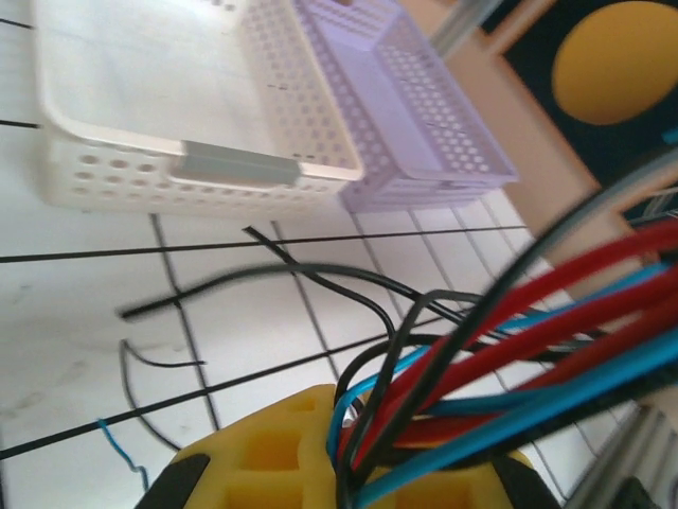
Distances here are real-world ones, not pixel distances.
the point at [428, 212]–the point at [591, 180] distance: 340 millimetres
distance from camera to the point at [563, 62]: 688 millimetres
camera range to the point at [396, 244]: 448 millimetres
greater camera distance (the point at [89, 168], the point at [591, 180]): The point at [591, 180]
